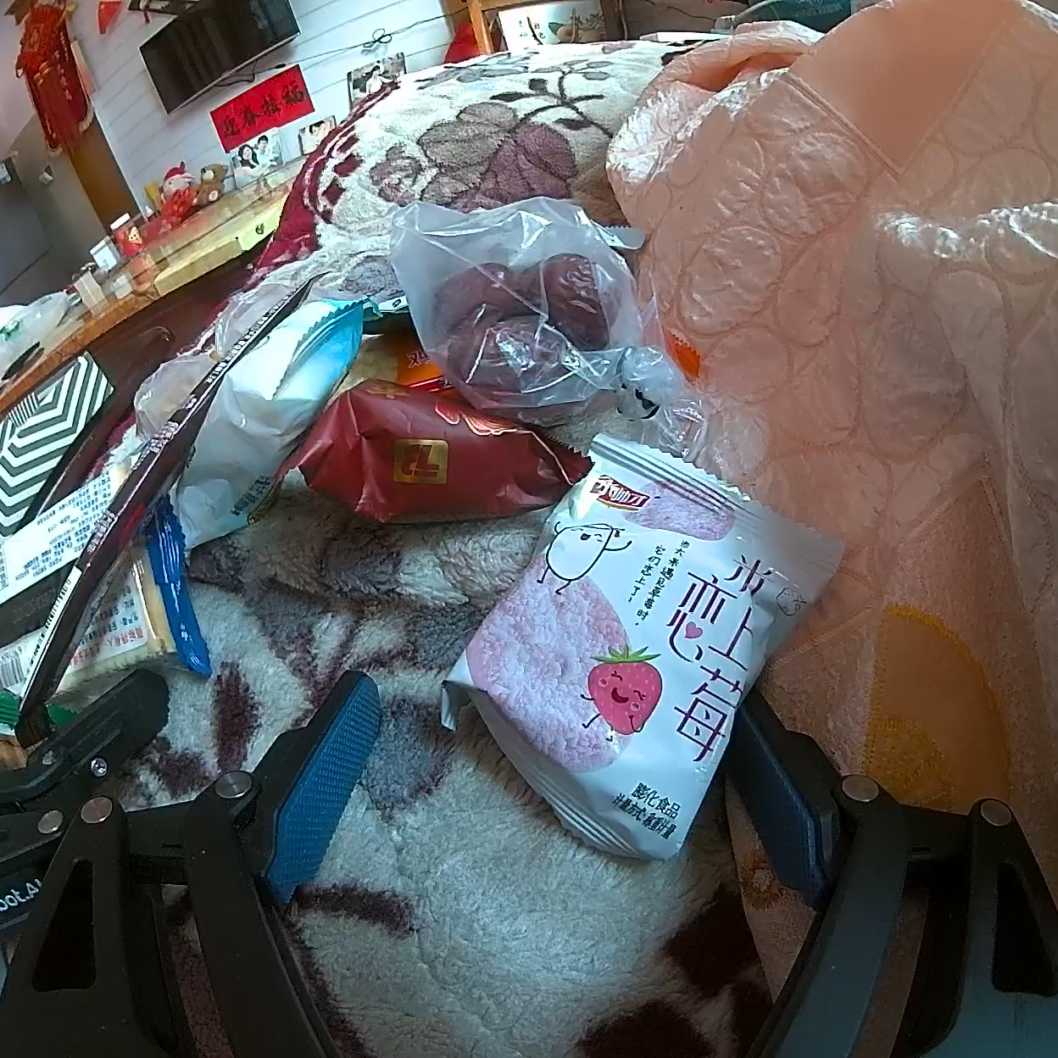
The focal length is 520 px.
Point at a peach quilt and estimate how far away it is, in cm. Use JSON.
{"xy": [932, 340], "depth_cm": 8.1}
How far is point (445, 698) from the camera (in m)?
0.10
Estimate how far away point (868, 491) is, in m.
0.11
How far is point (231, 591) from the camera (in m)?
0.14
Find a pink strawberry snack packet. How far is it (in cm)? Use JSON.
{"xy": [619, 654], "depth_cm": 9.4}
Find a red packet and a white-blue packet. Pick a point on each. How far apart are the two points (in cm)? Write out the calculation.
Red packet: at (424, 459), depth ≈ 10.6 cm
White-blue packet: at (271, 416), depth ≈ 10.2 cm
Gap across the image ≈ 3.7 cm
Depth gap = 10.6 - 10.2 = 0.4 cm
Straight-line distance = √(gap across the image² + depth gap²) = √(3.7² + 0.4²) = 3.7 cm
